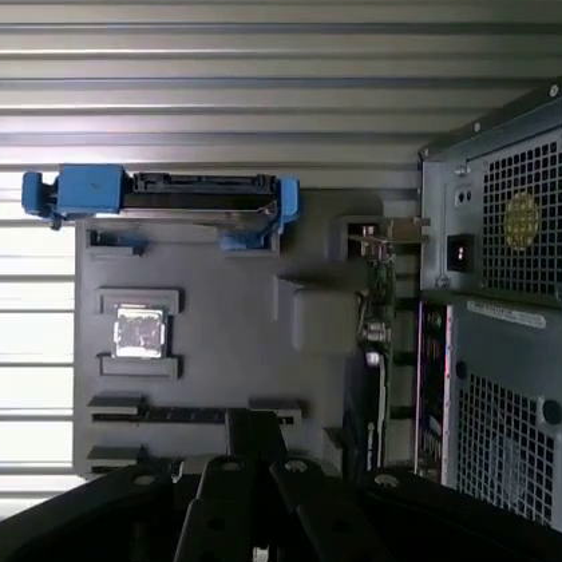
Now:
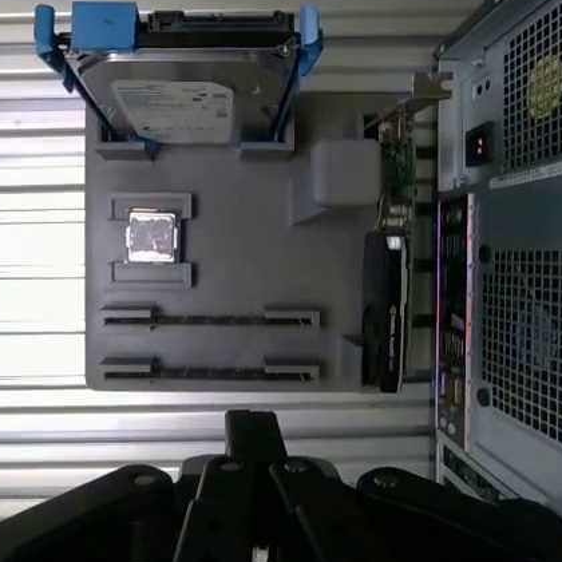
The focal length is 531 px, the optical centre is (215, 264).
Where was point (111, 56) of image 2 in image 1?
[97, 215]
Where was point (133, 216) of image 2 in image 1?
[121, 312]
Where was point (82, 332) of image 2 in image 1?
[70, 420]
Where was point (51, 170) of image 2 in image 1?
[42, 260]
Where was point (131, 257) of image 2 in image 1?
[119, 352]
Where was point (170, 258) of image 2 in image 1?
[157, 354]
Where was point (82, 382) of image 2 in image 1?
[69, 467]
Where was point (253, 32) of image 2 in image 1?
[235, 195]
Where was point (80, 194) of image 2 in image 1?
[70, 285]
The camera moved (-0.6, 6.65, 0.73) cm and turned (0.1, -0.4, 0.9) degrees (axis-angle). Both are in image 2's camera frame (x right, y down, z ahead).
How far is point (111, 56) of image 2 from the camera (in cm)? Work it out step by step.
In image 1: (97, 215)
Lens distortion: small
With the camera's turn undone = (97, 215) rotated by (-0.1, 0.4, -0.9) degrees = (100, 218)
Disparity in y = 218 - 56 = 162 px
Pixels from centre = 218 - 264 = -46 px
Depth = (focal length × move down - pixels from centre × move ahead) / disparity = (531 × 6.65 - (-46) × 0.73) / 162 = (3531.15 - (-33.58)) / 162 = 3564.73 / 162 = 22.0 cm
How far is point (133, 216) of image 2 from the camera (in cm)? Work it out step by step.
In image 1: (121, 312)
Lens distortion: small
With the camera's turn undone = (121, 312) rotated by (-0.1, 0.4, -0.9) degrees = (126, 314)
Disparity in y = 314 - 216 = 98 px
Pixels from centre = 314 - 264 = 50 px
Depth = (focal length × move down - pixels from centre × move ahead) / disparity = (531 × 6.65 - 50 × 0.73) / 98 = (3531.15 - 36.5) / 98 = 3494.65 / 98 = 35.7 cm
